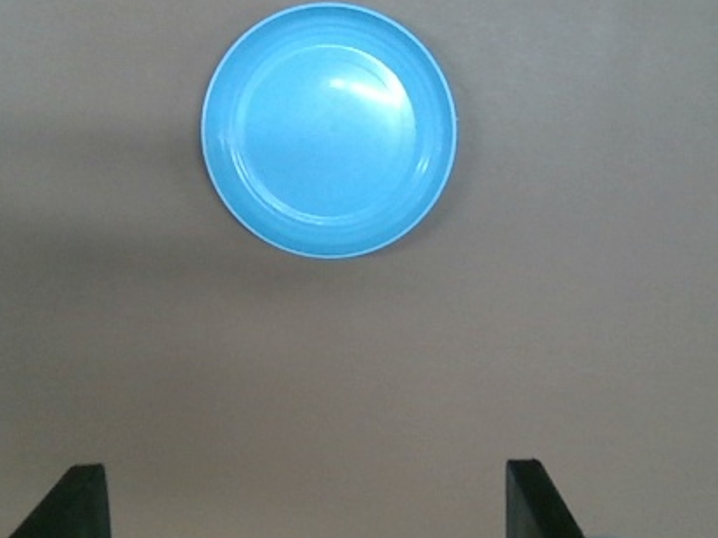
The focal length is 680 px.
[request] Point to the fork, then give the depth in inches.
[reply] Not in frame
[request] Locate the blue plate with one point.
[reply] [327, 130]
